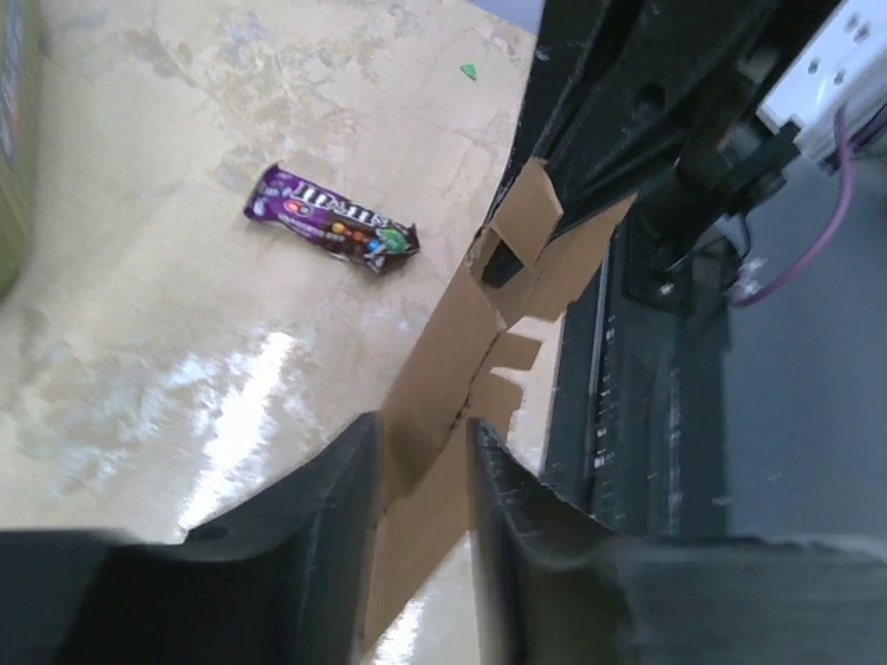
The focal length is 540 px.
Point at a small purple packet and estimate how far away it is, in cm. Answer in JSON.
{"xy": [355, 234], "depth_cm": 39.1}
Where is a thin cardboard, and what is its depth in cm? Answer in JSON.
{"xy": [445, 384], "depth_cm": 17.1}
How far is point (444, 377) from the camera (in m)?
0.17
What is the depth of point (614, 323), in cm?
45.9
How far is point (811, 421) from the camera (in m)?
0.47
